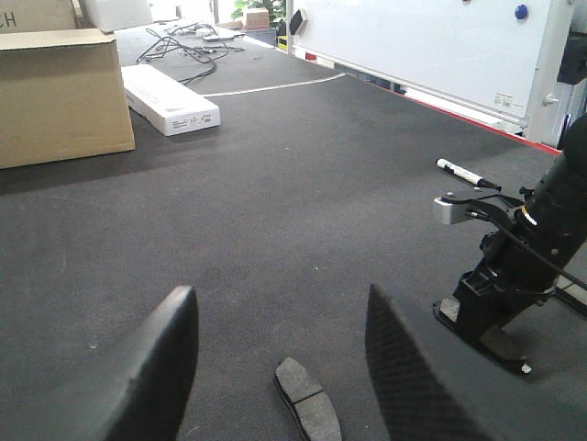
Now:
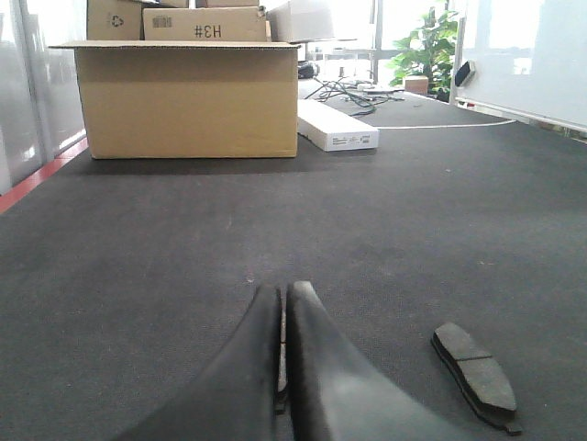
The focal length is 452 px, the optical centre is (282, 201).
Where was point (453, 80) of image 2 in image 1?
[288, 28]
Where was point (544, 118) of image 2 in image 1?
[368, 70]
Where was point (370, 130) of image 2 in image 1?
[210, 109]
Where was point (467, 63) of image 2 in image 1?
[299, 12]
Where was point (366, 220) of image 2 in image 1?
[211, 231]
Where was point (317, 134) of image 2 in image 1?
[155, 117]
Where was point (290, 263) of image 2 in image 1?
[135, 309]
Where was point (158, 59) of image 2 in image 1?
out of view
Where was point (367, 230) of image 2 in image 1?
[213, 246]
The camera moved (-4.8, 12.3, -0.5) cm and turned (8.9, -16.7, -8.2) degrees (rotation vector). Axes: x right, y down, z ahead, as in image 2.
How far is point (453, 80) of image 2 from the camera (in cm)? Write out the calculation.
Match in image 1: (288, 28)
Lens distortion: small
Corrected for the turn = (288, 28) rotated by (-8.9, 16.7, 8.2) degrees = (441, 110)
Disparity in y = 110 - 80 = 30 px
Pixels from centre = 110 - 201 = -91 px
Depth = (focal length * move down - pixels from centre * move ahead) / disparity = (452 * 12.3 - (-91) * (-0.5)) / 30 = (5559.6 - 45.5) / 30 = 5514.1 / 30 = 183.8 cm
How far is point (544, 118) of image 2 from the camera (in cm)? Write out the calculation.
Match in image 1: (368, 70)
Lens distortion: small
Corrected for the turn = (368, 70) rotated by (-8.9, 16.7, 8.2) degrees = (526, 158)
Disparity in y = 158 - 118 = 40 px
Pixels from centre = 158 - 201 = -43 px
Depth = (focal length * move down - pixels from centre * move ahead) / disparity = (452 * 12.3 - (-43) * (-0.5)) / 40 = (5559.6 - 21.5) / 40 = 5538.1 / 40 = 138.5 cm
